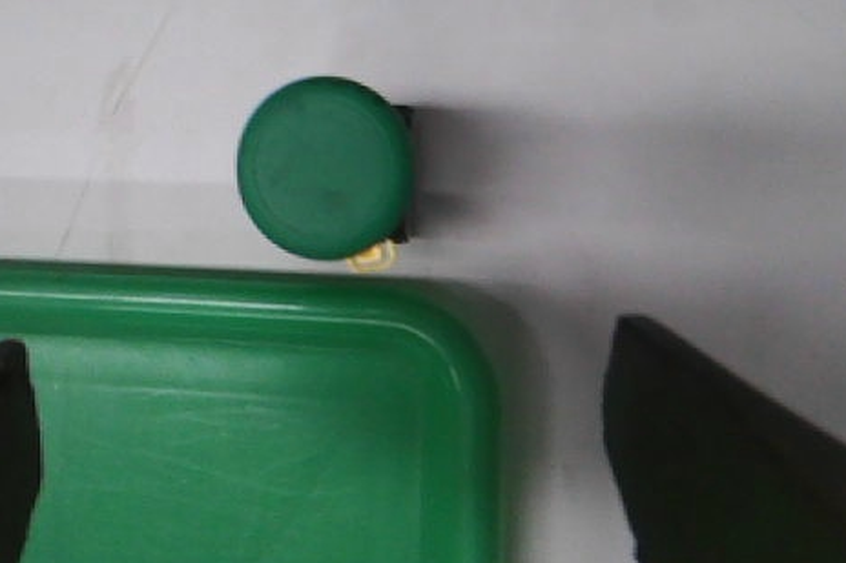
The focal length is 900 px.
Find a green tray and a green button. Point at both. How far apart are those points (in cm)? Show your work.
Green tray: pixel (192, 429), depth ≈ 26.9 cm
Green button: pixel (327, 172), depth ≈ 19.0 cm
Offset across the image ≈ 8.8 cm
Depth offset = 26.9 − 19.0 = 7.9 cm
Distance = √(offset across the image² + depth offset²) = √(8.8² + 7.9²) = 11.8 cm
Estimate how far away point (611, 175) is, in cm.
25.4
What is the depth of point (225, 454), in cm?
26.8
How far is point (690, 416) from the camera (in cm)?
9.2
